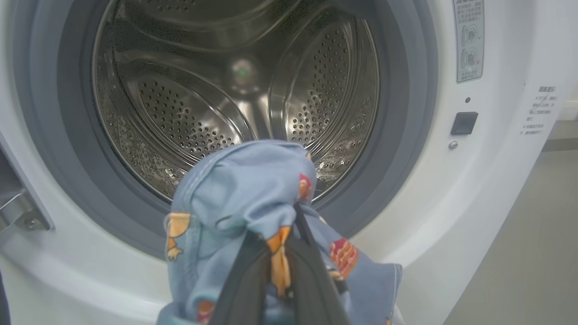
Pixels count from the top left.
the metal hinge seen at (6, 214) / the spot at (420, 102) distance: 36.1 cm.
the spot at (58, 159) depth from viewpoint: 19.5 cm.
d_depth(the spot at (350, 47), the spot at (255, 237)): 46.9 cm.
